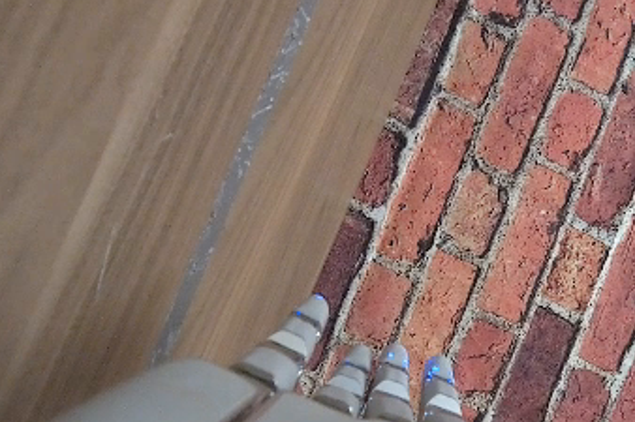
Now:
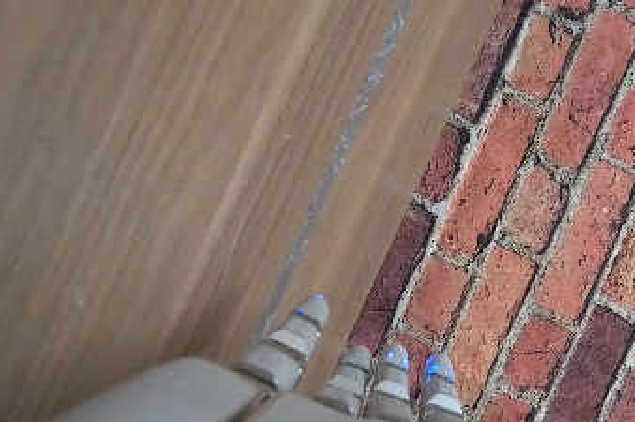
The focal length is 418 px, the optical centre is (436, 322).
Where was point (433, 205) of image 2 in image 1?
[371, 211]
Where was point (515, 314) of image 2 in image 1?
[459, 318]
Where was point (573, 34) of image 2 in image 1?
[506, 40]
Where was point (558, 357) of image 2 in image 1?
[503, 360]
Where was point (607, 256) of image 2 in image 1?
[547, 257]
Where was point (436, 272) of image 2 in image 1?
[377, 279]
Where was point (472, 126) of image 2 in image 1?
[409, 130]
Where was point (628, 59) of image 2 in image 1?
[558, 64]
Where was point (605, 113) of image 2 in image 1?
[539, 117]
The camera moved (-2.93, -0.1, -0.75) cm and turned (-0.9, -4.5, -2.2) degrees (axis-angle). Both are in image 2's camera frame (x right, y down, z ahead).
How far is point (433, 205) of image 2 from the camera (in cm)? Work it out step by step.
In image 1: (371, 211)
Lens distortion: small, but non-square pixels can throw off triangulation
Depth ≈ 51.3 cm
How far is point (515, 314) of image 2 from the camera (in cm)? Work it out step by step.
In image 1: (459, 318)
Lens distortion: small
Corrected for the turn = (459, 318) rotated by (0.9, 4.5, 2.2) degrees = (492, 313)
Parallax in x = 492 − 515 = -23 px
Pixels from centre = 492 − 436 = 56 px
Depth = (focal length × move right − pixels from centre × move ahead) ÷ parallax = (418 × (-2.93) − 56 × (-0.75)) ÷ (-23) = (-1224.74 − (-42)) ÷ (-23) = -1182.74 ÷ (-23) = 51.4 cm
